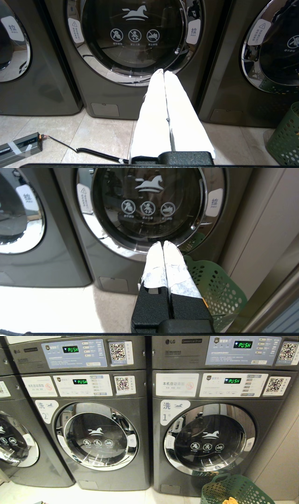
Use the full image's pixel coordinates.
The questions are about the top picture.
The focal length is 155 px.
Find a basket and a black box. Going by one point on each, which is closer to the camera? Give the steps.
Basket: pixel (286, 135), depth ≈ 70.1 cm
Black box: pixel (20, 146), depth ≈ 81.0 cm
Depths: 70.1 < 81.0
Closer to the camera: basket
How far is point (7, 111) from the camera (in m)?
0.966
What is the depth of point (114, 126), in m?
0.955
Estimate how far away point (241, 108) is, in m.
0.847
